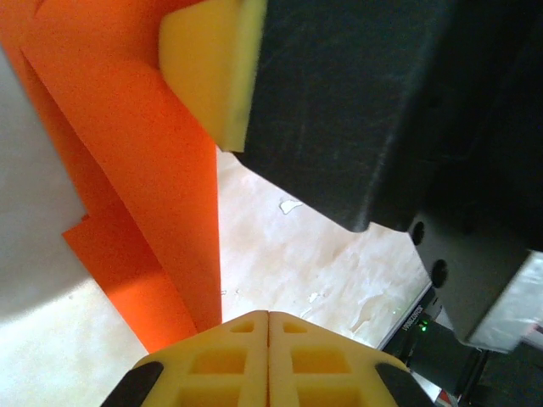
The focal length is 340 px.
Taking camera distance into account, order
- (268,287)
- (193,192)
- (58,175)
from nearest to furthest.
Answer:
(58,175), (193,192), (268,287)

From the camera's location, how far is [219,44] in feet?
0.219

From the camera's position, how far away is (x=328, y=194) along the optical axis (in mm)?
73

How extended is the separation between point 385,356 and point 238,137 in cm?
5.5

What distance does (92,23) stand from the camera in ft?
0.252

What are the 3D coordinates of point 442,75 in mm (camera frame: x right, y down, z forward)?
(34, -25, 63)

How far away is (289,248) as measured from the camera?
16.5cm

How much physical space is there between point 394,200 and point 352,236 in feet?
0.444

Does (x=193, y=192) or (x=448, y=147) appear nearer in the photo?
(x=448, y=147)

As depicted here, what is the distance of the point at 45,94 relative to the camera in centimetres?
7.5

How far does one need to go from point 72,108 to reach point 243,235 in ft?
0.258

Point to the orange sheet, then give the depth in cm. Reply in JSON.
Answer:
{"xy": [144, 170], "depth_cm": 9.5}

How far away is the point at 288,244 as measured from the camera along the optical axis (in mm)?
163

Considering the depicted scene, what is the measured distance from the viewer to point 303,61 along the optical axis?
0.202 ft

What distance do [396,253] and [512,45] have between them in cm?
24.2

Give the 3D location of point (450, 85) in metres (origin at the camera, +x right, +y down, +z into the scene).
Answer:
(0.036, -0.024, 0.065)

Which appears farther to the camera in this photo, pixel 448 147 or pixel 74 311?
pixel 74 311

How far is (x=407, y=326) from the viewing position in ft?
1.218
